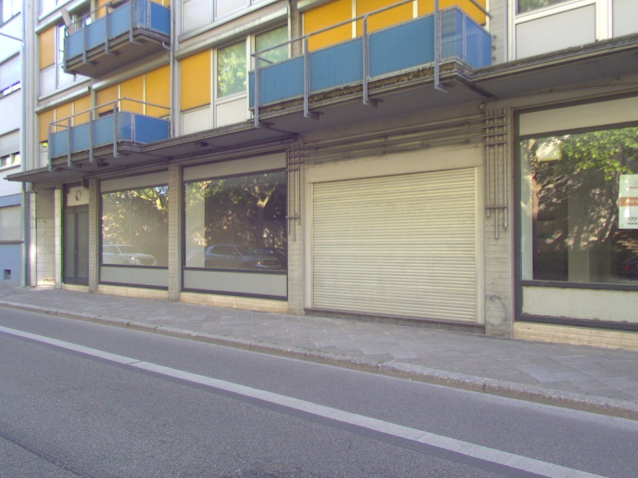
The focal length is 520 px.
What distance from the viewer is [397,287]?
365 inches

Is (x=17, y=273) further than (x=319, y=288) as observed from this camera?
Yes

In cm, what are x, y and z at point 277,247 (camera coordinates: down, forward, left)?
(32, 2180, 172)

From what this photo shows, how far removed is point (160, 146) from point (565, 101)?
8.12 m

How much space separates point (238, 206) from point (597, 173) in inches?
478

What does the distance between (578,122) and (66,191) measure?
14836mm

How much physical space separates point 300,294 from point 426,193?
318cm

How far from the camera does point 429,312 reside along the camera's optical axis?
8907mm

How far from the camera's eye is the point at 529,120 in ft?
26.2

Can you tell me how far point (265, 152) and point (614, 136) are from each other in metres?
6.27

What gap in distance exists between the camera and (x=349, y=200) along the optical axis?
991cm

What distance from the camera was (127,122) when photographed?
12.0m

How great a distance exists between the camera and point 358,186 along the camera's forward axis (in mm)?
9797

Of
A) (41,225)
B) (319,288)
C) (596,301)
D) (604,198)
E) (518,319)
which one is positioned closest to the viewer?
(596,301)

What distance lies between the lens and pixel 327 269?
33.3 ft

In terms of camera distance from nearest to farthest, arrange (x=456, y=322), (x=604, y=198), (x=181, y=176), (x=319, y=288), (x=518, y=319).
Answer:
(x=518, y=319)
(x=456, y=322)
(x=319, y=288)
(x=181, y=176)
(x=604, y=198)

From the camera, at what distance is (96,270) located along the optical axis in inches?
603

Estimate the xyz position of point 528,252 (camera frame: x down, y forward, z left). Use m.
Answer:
(0.21, 8.32, -3.19)

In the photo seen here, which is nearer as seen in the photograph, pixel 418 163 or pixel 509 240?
pixel 509 240

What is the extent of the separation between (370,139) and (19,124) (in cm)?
1508

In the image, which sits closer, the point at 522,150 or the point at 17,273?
the point at 522,150

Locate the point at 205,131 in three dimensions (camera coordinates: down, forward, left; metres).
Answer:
(-2.52, 12.44, 2.74)

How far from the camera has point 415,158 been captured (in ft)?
29.7
